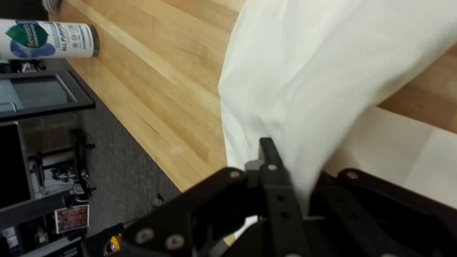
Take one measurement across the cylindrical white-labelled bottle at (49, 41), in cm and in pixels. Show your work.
True span: about 7.0 cm
Edge pixels: (49, 21), (49, 58)
Apparent span = 58 - 21 = 37 px
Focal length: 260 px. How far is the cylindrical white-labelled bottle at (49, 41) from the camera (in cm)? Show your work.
Distance = focal length * true span / apparent span = 260 * 7.0 / 37 = 49.2 cm
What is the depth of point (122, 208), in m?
3.394
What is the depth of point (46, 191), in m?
3.977
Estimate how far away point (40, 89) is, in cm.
328.5
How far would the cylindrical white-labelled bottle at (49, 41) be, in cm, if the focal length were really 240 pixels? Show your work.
Distance = focal length * true span / apparent span = 240 * 7.0 / 37 = 45.4 cm
